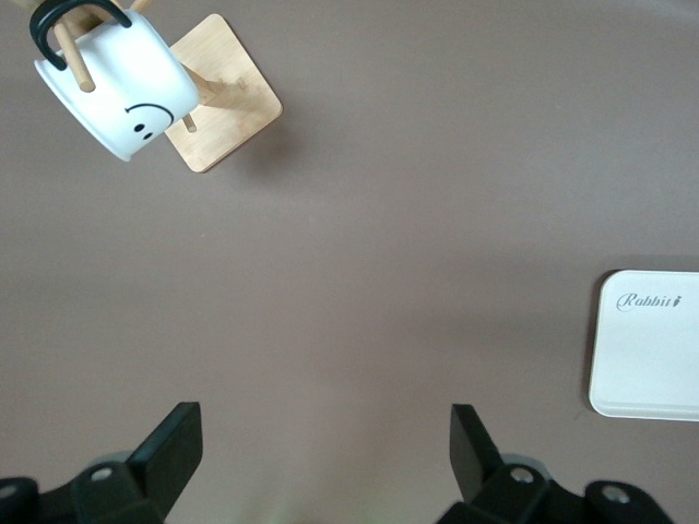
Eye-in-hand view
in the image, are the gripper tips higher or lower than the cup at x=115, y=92 In the image, the gripper tips appear lower than the cup at x=115, y=92.
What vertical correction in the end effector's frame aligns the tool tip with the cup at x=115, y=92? Shift 7.1 inches up.
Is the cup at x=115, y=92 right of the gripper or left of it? Left for the cup at x=115, y=92.
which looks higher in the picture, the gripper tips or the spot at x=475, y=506 The gripper tips are higher in the picture.
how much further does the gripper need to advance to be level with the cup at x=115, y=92 Close to 6.7 inches.
